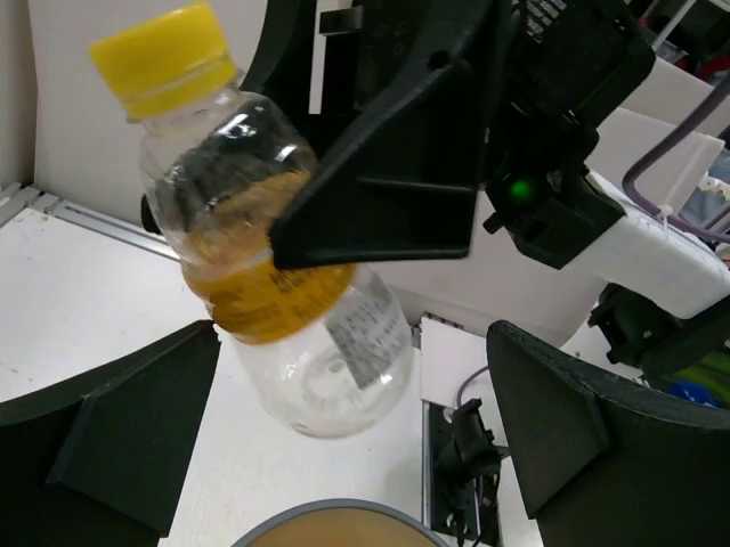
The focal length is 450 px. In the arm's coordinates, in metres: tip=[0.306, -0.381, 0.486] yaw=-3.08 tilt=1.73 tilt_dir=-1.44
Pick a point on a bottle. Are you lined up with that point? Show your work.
Bottle: pixel (245, 262)
Going straight down, the gripper lands at: (350, 328)
Offset right in the picture ≈ -0.038 m
Offset up in the picture ≈ -0.011 m (measured in the arm's xy plane; from this camera angle, the point appears above the landing spot)
Picture right, in the arm's axes = (cos(yaw), sin(yaw)) = (cos(-3.08), sin(-3.08)) = (-0.998, -0.062)
Picture up, in the arm's axes = (-sin(yaw), cos(yaw)) = (0.062, -0.998)
Move = offset right × picture right + offset up × picture up = -0.038 × (-0.998, -0.062) + (-0.011) × (0.062, -0.998) = (0.037, 0.013) m
Target = tip + move = (0.306, -0.381) + (0.037, 0.013) = (0.343, -0.368) m
Length of the move = √(0.037² + 0.013²) = 0.039 m
Lined up (within 0.02 m)? 0.039 ≥ 0.02, so no
